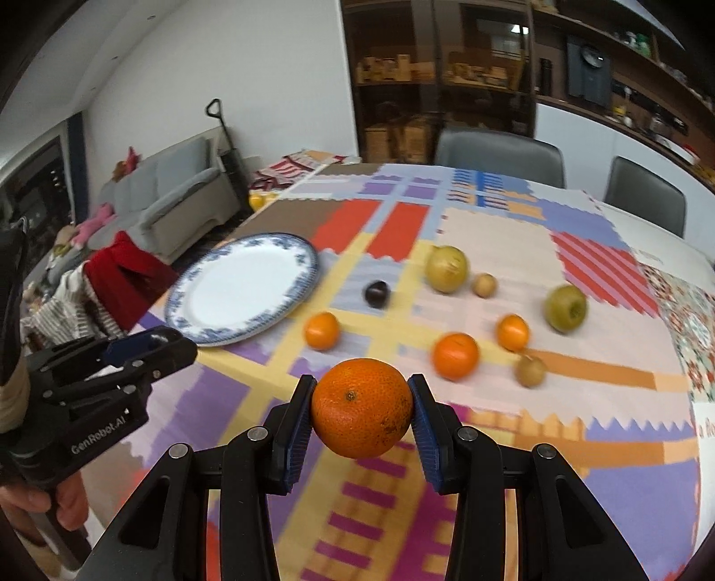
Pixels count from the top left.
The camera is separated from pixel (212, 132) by 156.7 centimetres.
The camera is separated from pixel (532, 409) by 18.4 centimetres.
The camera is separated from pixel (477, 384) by 21.0 centimetres.
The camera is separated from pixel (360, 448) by 8.7 centimetres.
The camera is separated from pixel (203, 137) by 158.8 centimetres.
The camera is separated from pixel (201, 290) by 33.1 centimetres.
